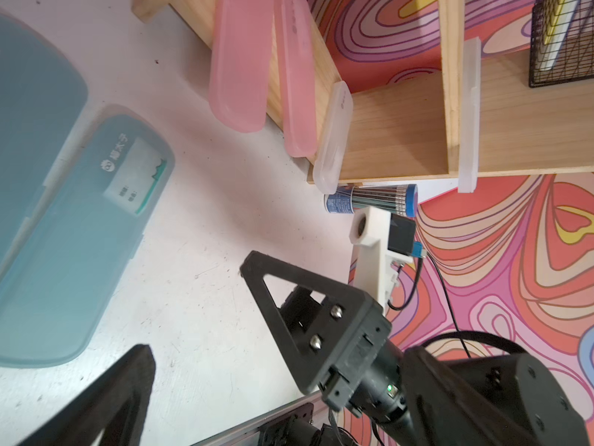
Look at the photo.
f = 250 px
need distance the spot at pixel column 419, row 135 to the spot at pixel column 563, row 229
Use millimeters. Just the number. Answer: 495
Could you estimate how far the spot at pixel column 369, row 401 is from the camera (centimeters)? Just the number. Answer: 17.9
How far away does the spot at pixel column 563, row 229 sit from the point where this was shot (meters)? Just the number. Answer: 0.640
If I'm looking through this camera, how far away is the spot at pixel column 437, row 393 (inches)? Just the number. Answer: 3.1
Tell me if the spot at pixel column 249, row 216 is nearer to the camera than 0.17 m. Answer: no
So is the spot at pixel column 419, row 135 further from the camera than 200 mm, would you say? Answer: yes
